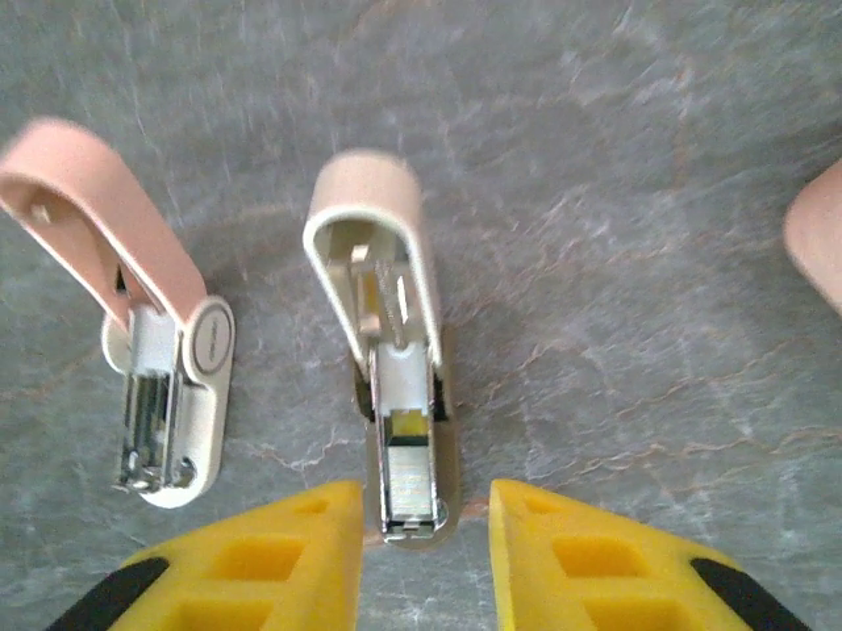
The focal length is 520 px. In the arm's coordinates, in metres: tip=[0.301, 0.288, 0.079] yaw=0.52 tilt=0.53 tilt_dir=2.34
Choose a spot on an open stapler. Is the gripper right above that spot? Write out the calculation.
Open stapler: at (395, 381)
Going straight down, the gripper lands at: (454, 447)
Offset right in the picture ≈ -0.015 m
Offset up in the picture ≈ 0.019 m
Picture right, in the arm's axes = (cos(yaw), sin(yaw)) = (cos(0.52), sin(0.52)) = (0.868, 0.497)
Picture up, in the arm's axes = (-sin(yaw), cos(yaw)) = (-0.497, 0.868)
Move = offset right × picture right + offset up × picture up = -0.015 × (0.868, 0.497) + 0.019 × (-0.497, 0.868) = (-0.022, 0.009) m
Target = tip + move = (0.301, 0.288) + (-0.022, 0.009) = (0.279, 0.297) m
Distance to move = √((-0.022)² + 0.009²) = 0.024 m
Lined up (within 0.02 m)? 0.024 ≥ 0.02, so no
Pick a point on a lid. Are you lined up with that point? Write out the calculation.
Lid: at (362, 197)
Going straight down, the gripper lands at: (454, 447)
Offset right in the picture ≈ -0.011 m
Offset up in the picture ≈ 0.056 m
Picture right, in the arm's axes = (cos(yaw), sin(yaw)) = (cos(0.52), sin(0.52)) = (0.868, 0.497)
Picture up, in the arm's axes = (-sin(yaw), cos(yaw)) = (-0.497, 0.868)
Move = offset right × picture right + offset up × picture up = -0.011 × (0.868, 0.497) + 0.056 × (-0.497, 0.868) = (-0.037, 0.043) m
Target = tip + move = (0.301, 0.288) + (-0.037, 0.043) = (0.264, 0.331) m
Distance to move = √((-0.037)² + 0.043²) = 0.057 m
Lined up (within 0.02 m)? 0.057 ≥ 0.02, so no
